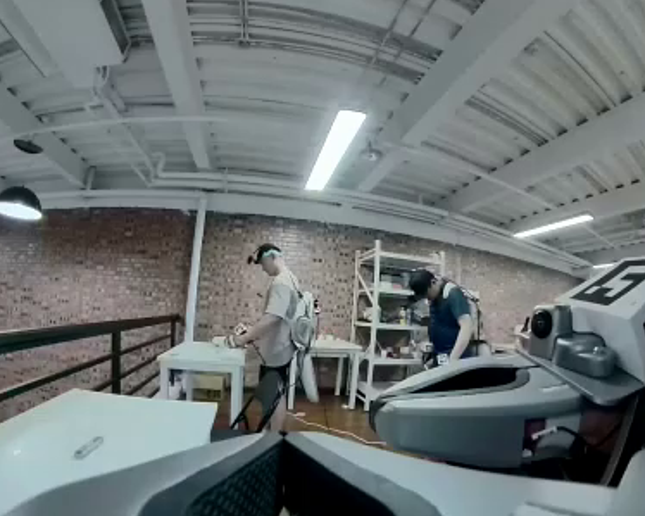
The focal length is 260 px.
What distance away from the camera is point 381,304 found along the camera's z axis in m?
3.466

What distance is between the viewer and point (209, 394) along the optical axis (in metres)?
2.528

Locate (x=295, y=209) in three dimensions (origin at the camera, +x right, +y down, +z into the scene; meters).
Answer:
(-0.357, -0.669, 3.600)

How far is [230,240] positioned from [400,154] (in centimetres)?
225.1

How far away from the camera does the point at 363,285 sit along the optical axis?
133.40 inches

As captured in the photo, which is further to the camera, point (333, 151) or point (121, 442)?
point (333, 151)

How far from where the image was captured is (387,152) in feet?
8.510

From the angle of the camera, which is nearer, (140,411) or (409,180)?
(140,411)

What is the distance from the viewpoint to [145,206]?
305.9cm

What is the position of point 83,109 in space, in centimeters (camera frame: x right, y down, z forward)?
(-227.1, -163.2, 186.3)

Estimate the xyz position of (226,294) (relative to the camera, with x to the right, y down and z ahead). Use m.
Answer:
(-1.216, 0.442, 3.146)

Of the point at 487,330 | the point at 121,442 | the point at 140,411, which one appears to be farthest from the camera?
the point at 487,330

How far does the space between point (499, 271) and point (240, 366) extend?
187.68 inches

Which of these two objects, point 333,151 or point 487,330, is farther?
point 487,330

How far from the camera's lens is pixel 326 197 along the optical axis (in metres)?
3.409

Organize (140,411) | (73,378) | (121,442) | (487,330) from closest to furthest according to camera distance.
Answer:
(121,442) < (140,411) < (73,378) < (487,330)

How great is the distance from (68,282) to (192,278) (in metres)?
1.897

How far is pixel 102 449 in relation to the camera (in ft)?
1.271

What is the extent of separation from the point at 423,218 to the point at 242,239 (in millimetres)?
2651

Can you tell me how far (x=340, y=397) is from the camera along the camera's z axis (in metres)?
3.119

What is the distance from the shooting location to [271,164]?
3404mm

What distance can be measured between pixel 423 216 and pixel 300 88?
251.8 centimetres

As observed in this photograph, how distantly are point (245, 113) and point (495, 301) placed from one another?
4.753 metres
